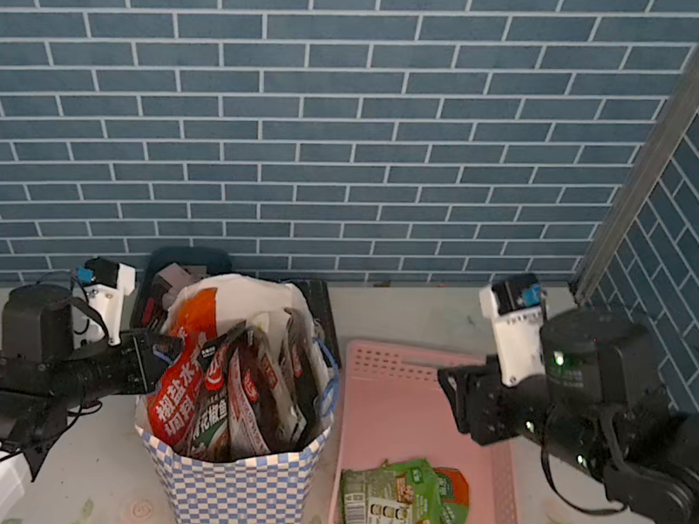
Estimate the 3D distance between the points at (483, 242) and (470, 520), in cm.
53.5
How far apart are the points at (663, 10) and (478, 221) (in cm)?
40.5
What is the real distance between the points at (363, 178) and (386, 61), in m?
0.203
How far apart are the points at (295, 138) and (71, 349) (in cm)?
59.7
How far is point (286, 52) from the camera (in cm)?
93.2
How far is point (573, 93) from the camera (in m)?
0.984
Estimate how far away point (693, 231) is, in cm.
97.6
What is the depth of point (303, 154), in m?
1.057
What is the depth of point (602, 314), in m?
0.472
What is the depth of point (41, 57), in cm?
93.4
